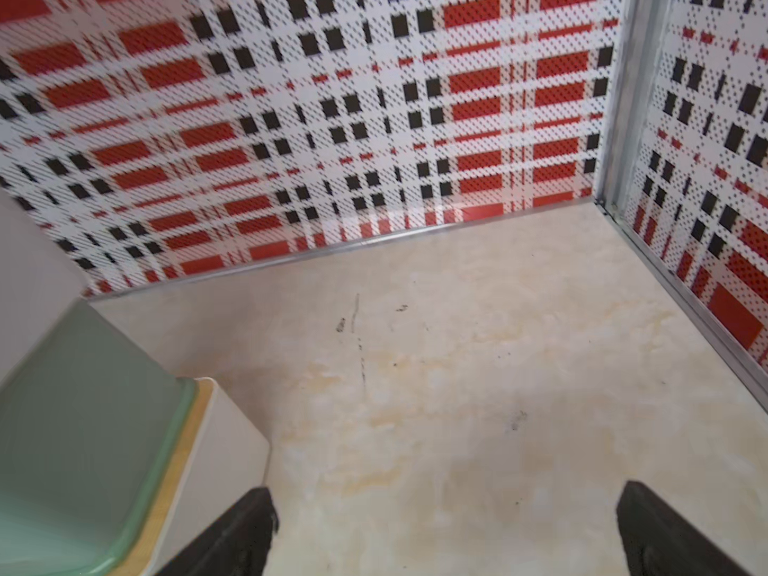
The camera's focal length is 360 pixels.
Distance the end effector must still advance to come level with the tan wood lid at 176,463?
10.1 centimeters
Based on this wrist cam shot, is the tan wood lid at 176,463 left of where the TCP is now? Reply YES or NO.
YES
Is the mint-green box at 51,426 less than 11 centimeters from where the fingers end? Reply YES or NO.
NO
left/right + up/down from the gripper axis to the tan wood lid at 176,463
left: 17.1 centimeters / down: 9.9 centimeters
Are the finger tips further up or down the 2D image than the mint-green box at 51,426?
down
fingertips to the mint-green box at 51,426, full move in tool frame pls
left: 19.0 centimeters / down: 3.8 centimeters / forward: 6.8 centimeters
